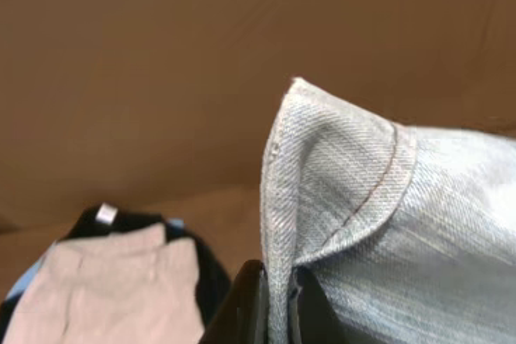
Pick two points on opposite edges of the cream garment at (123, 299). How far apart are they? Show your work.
True span ≈ 24.5 cm
Edge pixels: (21, 299), (194, 299)
Span in the image = 194 - 21 = 173 px
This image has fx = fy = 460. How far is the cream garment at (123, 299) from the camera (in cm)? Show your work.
Distance from the camera = focal length · true span / span in the image = 460 · 24.5 / 173 = 65.1 cm
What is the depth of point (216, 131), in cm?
70.3
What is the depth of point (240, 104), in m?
0.670
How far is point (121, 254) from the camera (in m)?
0.694
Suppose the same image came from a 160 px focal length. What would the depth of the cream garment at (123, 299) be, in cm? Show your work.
Distance from the camera = focal length · true span / span in the image = 160 · 24.5 / 173 = 22.7 cm
